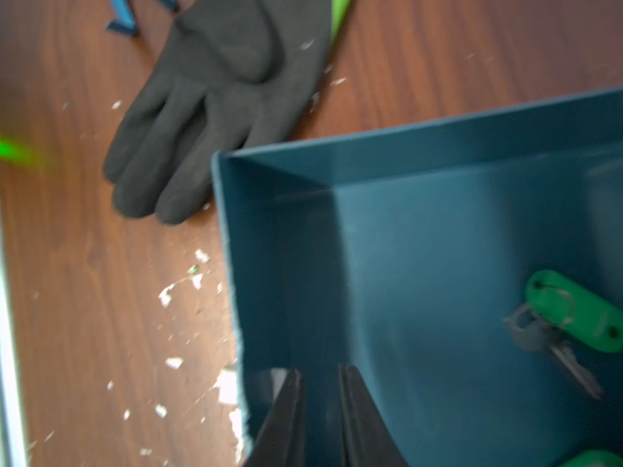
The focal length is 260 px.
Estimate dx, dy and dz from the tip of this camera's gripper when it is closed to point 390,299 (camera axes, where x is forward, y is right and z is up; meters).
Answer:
(0.056, 0.046, 0.015)

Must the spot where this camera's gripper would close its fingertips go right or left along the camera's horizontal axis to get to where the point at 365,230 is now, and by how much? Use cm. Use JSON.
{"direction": "right", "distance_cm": 3.3}

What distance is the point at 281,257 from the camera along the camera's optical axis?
15.9 centimetres

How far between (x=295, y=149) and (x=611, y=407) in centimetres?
20.2

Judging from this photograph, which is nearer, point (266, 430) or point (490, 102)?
point (266, 430)

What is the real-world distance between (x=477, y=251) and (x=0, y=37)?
0.37 metres

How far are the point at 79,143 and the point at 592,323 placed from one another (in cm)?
32.2

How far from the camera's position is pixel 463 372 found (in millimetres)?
145

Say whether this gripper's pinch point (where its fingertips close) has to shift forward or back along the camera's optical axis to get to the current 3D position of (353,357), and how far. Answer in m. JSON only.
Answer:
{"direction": "forward", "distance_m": 0.055}

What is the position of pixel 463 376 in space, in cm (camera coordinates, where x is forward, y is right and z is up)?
(14.4, 8.3, -7.3)

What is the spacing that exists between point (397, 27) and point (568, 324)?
18.8cm

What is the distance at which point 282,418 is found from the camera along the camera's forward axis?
0.07 m

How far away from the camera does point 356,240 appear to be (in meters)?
0.16

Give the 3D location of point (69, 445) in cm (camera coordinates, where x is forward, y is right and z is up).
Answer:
(16.0, -15.1, -12.3)

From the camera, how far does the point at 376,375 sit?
0.15 metres

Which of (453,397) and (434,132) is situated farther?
(453,397)

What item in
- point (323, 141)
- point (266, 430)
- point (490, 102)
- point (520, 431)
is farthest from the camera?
point (490, 102)

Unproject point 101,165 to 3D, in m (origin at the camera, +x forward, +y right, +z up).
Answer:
(0.179, -0.146, 0.044)

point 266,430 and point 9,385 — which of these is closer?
point 266,430

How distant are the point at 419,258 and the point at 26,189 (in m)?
0.27

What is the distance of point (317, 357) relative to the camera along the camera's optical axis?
0.15m

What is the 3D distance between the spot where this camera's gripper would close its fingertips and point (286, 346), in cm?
5.4

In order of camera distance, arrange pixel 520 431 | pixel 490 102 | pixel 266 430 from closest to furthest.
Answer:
1. pixel 266 430
2. pixel 520 431
3. pixel 490 102

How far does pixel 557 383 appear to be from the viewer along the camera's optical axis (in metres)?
0.14

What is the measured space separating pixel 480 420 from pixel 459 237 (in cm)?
9.3

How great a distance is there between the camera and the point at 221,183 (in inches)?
4.02

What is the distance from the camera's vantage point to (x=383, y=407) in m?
0.15
